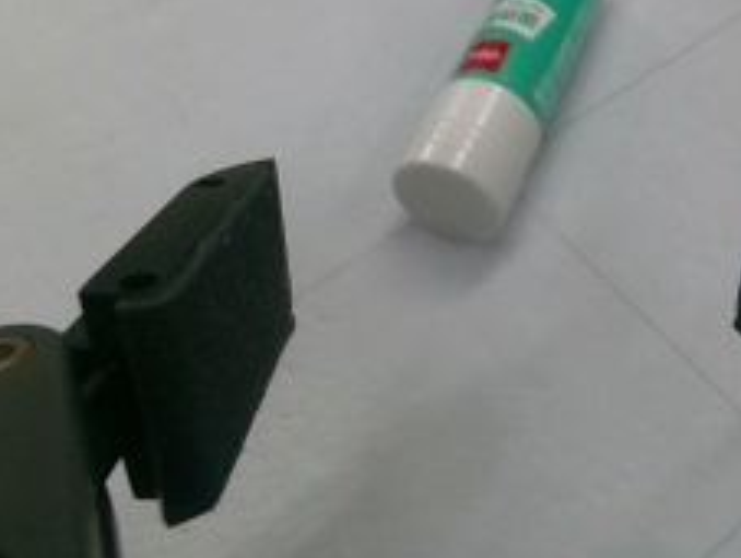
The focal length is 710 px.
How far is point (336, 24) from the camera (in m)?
0.20
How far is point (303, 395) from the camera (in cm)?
14.5
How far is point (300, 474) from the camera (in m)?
0.14
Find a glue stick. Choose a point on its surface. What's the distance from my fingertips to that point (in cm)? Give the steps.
Where the fingertips would meet: at (500, 248), depth ~ 10.8 cm
Glue stick: at (457, 182), depth ~ 14.6 cm
Ahead = object depth - fingertip depth = 14.6 - 10.8 = 3.8 cm
Right of the fingertips ~ -0.7 cm
Down from the fingertips ~ -1.5 cm
Total distance = sqrt(ahead**2 + right**2 + down**2) = sqrt(3.8**2 + (-0.7)**2 + (-1.5)**2) = 4.1 cm
